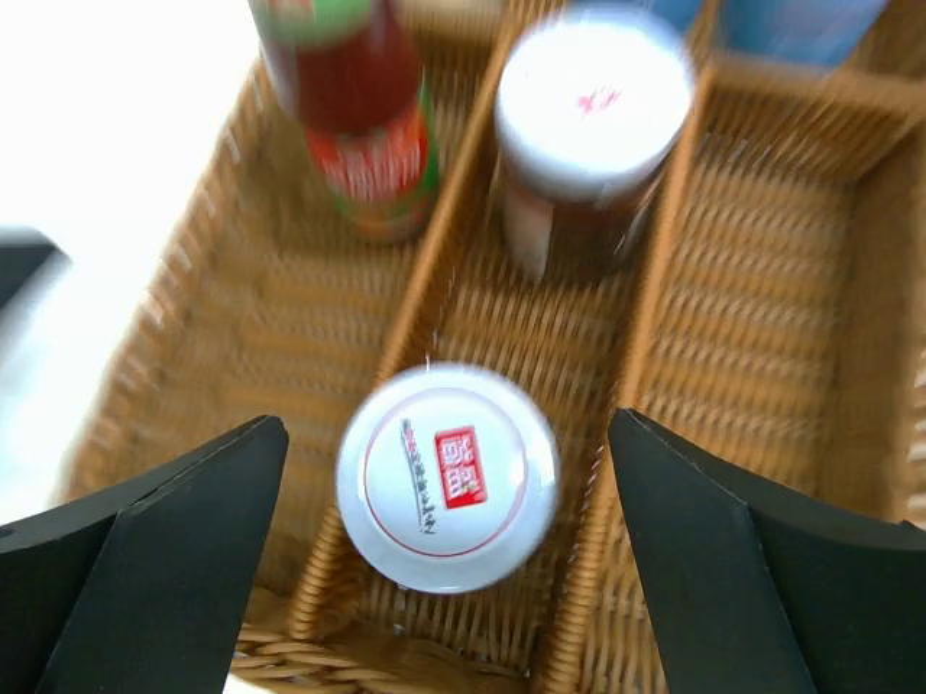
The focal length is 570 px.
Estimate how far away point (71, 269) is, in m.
0.304
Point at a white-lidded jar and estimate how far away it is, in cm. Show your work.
Position in the image: (449, 461)
Opposite edges: (448, 363), (448, 593)
Span in the image = 593 - 363 = 230 px
Physical span ≈ 6.3 cm
Depth = focal length · physical span / span in the image = 570 · 6.3 / 230 = 15.6 cm
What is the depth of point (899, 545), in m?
0.059
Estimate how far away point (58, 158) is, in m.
0.324
